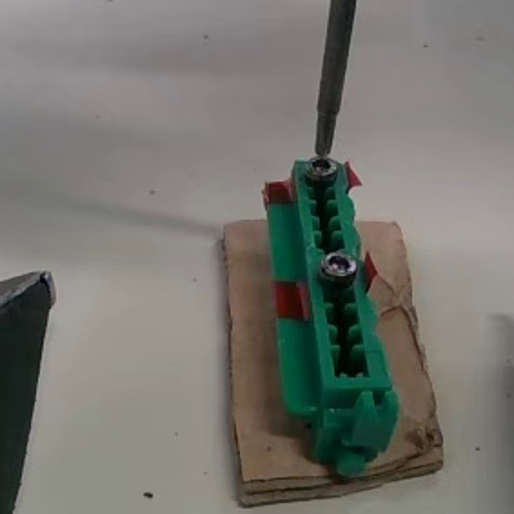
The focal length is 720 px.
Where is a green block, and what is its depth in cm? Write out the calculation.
Position in the image: (335, 367)
Edges: (276, 330), (373, 308)
Span in pixels = √((373 − 276)² + (330 − 308)²) = 99 px
Physical span ≈ 1.3 cm
Distance = focal length × physical span ÷ span in pixels = 720 × 1.3 ÷ 99 = 9.5 cm
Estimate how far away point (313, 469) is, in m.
0.09
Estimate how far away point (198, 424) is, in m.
0.10
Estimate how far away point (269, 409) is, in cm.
9.7
